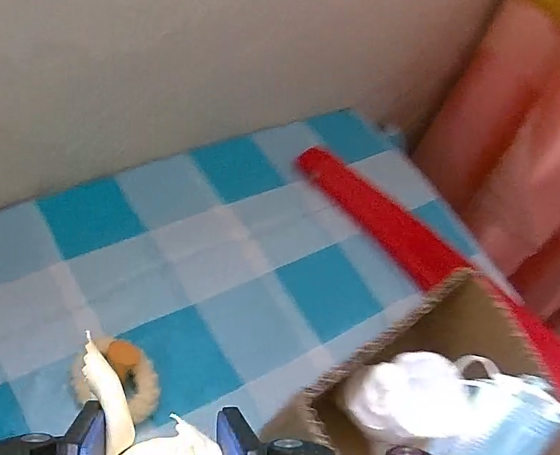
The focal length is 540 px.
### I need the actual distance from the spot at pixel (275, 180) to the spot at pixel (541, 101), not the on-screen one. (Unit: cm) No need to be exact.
roughly 25 cm

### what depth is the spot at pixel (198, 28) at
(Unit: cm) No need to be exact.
Depth: 30 cm.

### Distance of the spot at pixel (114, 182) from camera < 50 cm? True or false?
True

